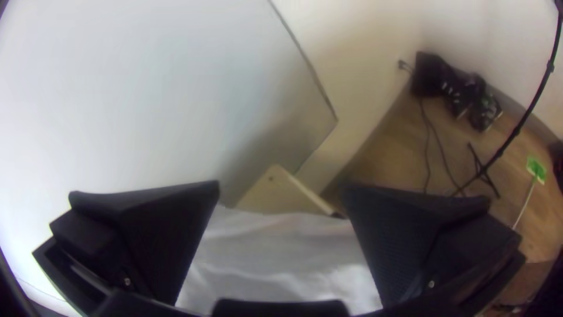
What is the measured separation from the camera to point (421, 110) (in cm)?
113.4

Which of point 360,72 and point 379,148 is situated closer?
point 360,72

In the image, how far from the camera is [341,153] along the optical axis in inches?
39.42

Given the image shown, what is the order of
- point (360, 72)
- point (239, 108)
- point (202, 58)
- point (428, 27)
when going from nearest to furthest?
point (202, 58) < point (239, 108) < point (360, 72) < point (428, 27)

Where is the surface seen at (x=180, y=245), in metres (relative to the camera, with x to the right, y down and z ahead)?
(-0.040, 0.044, 0.063)

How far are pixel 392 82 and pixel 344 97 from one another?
1.521 feet

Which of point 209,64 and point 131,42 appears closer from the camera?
point 131,42

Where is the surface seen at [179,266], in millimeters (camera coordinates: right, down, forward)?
(-41, 52, 59)

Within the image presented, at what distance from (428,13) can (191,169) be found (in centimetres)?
149.1

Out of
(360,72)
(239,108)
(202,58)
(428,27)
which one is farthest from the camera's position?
(428,27)

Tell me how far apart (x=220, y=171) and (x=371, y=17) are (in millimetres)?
790

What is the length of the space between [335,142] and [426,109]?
80.1cm

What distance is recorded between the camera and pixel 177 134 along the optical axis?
0.430 metres

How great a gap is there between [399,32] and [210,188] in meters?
1.116

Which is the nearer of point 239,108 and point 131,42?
point 131,42

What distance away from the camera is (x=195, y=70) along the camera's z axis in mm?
391

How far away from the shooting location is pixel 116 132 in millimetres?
325

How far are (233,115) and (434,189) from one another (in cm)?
113.5

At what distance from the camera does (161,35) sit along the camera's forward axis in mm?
307

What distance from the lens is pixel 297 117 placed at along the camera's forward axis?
2.181 feet

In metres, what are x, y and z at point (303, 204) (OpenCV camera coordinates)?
(0.036, 0.117, 0.321)

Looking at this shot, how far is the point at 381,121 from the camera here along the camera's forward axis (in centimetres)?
116.0

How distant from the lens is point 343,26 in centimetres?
58.8
